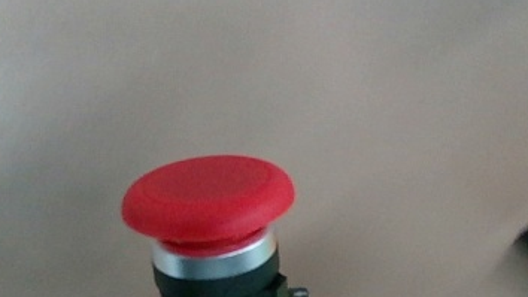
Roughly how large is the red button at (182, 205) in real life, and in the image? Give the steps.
Actual span: about 3.8 cm
Opposite edges: (123, 205), (290, 205)
Span in pixels = 290 - 123 = 167 px
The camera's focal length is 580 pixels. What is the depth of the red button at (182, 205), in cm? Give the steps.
Depth = focal length * actual span / span in pixels = 580 * 3.8 / 167 = 13.2 cm
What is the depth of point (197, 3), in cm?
30.8
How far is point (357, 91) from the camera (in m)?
0.335
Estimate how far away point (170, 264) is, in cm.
13.0
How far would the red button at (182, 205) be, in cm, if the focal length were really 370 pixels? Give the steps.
Depth = focal length * actual span / span in pixels = 370 * 3.8 / 167 = 8.4 cm
